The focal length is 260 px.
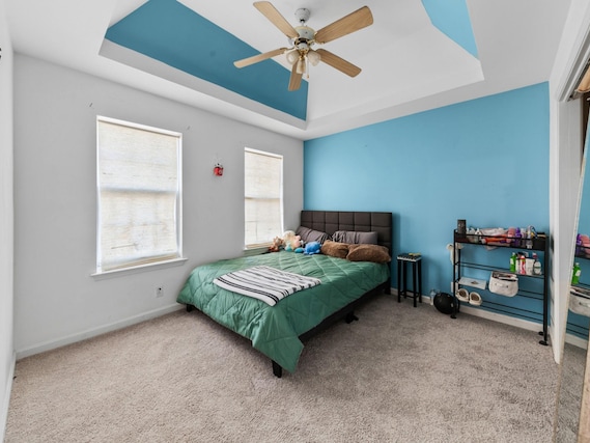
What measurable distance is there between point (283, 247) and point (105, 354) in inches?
104

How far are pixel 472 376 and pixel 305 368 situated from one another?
1.26 metres

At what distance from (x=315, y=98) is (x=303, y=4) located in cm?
156

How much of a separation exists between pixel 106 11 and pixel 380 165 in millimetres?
3376

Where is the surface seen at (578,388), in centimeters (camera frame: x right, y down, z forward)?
(101, 60, 93)

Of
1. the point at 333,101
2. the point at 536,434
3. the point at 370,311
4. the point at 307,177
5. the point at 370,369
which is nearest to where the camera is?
the point at 536,434

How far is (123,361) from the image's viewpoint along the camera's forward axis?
213 cm

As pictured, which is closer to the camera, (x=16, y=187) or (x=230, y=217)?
(x=16, y=187)

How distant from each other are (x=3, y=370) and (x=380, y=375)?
248 cm

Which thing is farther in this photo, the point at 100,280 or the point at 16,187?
the point at 100,280

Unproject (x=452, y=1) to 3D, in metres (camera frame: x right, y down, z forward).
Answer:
(1.22, -1.70, 2.02)

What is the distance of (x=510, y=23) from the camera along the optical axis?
1.86 meters

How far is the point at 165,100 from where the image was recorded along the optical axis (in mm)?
2997

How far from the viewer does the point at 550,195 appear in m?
2.59

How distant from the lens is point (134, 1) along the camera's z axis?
7.00ft

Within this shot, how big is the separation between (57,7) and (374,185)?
3.69 metres

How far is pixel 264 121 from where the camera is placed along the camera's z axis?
3.77 m

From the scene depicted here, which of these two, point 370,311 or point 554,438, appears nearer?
point 554,438

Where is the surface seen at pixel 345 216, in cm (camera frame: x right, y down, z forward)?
(82, -8, 420)

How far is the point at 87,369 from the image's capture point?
202cm

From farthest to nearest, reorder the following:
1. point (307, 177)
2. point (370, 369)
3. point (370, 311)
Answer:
1. point (307, 177)
2. point (370, 311)
3. point (370, 369)

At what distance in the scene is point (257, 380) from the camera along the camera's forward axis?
1.92m

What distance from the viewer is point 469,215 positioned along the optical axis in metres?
3.13
